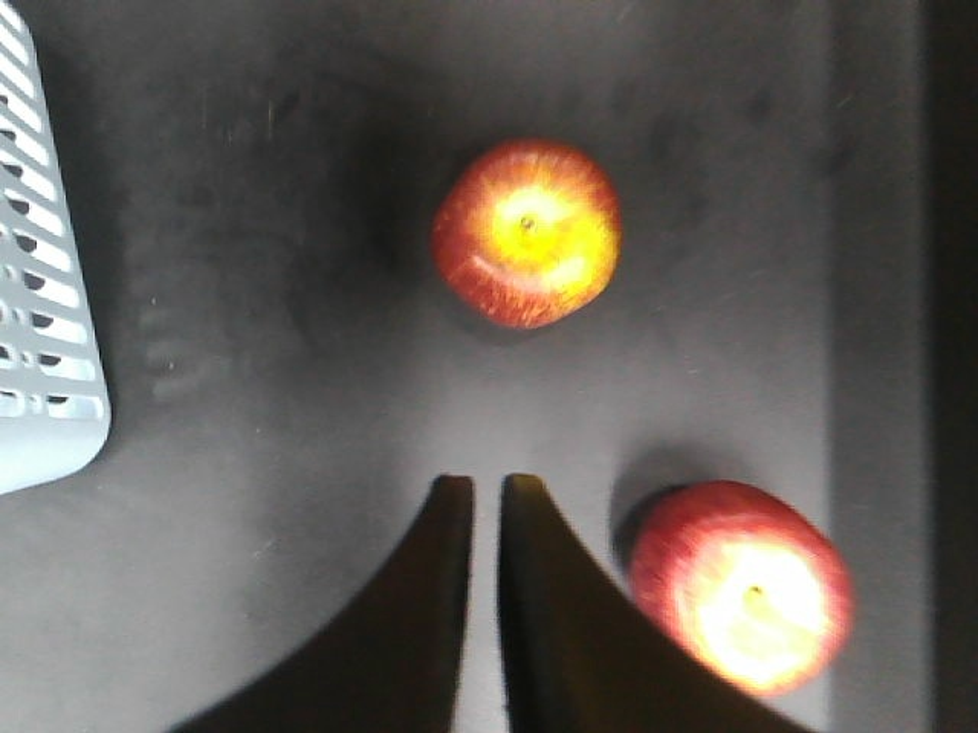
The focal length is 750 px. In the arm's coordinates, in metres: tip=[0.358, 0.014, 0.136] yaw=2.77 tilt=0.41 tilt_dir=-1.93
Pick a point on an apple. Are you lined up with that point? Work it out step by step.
Apple: at (527, 225)
Spot straight below the gripper: (480, 429)
Error right in the image ~ 0.016 m
Error up in the image ~ 0.085 m
Image right, in the arm's axes = (cos(yaw), sin(yaw)) = (cos(2.77), sin(2.77)) = (-0.932, 0.363)
Image up, in the arm's axes = (-sin(yaw), cos(yaw)) = (-0.363, -0.932)
Move = error right * image right + error up * image up = 0.016 * (-0.932, 0.363) + 0.085 * (-0.363, -0.932) = (-0.046, -0.073) m
Goal = tip + move = (0.358, 0.014) + (-0.046, -0.073) = (0.312, -0.059) m
Length of the move = sqrt((-0.046)**2 + (-0.073)**2) = 0.086 m
Lined up (within 0.02 m)? 0.086 >= 0.02, so no
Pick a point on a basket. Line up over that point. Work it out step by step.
Basket: at (52, 381)
Spot straight below the gripper: (480, 429)
Error right in the image ~ -0.162 m
Error up in the image ~ 0.021 m
Image right, in the arm's axes = (cos(yaw), sin(yaw)) = (cos(2.77), sin(2.77)) = (-0.932, 0.363)
Image up, in the arm's axes = (-sin(yaw), cos(yaw)) = (-0.363, -0.932)
Move = error right * image right + error up * image up = -0.162 * (-0.932, 0.363) + 0.021 * (-0.363, -0.932) = (0.143, -0.078) m
Goal = tip + move = (0.358, 0.014) + (0.143, -0.078) = (0.501, -0.064) m
Length of the move = sqrt(0.143**2 + (-0.078)**2) = 0.163 m
Lined up to begin with (within 0.02 m)? 0.163 >= 0.02, so no
